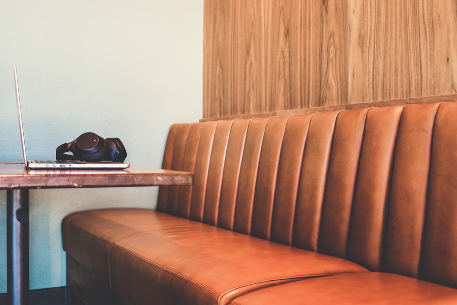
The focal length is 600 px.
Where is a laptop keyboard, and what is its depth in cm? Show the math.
Location: (55, 162)
Opposite edges: (30, 162), (83, 162)
Span in the image = 83 - 30 = 53 px
Physical span ~ 12.8 cm
Distance = focal length * physical span / span in the image = 600 * 12.8 / 53 = 144.9 cm
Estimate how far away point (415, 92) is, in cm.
160.5
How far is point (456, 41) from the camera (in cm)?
150.7
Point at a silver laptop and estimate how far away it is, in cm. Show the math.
Location: (55, 162)
Opposite edges: (18, 115), (122, 168)
Span in the image = sqrt((122 - 18)**2 + (168 - 115)**2) = 117 px
Physical span ~ 27.2 cm
Distance = focal length * physical span / span in the image = 600 * 27.2 / 117 = 139.5 cm
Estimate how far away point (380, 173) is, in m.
1.467
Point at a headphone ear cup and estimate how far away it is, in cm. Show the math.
Location: (90, 147)
Opposite edges: (71, 143), (108, 151)
Span in the image = sqrt((108 - 71)**2 + (151 - 143)**2) = 38 px
Physical span ~ 9.6 cm
Distance = focal length * physical span / span in the image = 600 * 9.6 / 38 = 151.6 cm
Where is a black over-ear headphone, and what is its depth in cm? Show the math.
Location: (92, 149)
Opposite edges: (55, 149), (124, 148)
Span in the image = sqrt((124 - 55)**2 + (149 - 148)**2) = 69 px
Physical span ~ 18.0 cm
Distance = focal length * physical span / span in the image = 600 * 18.0 / 69 = 156.5 cm
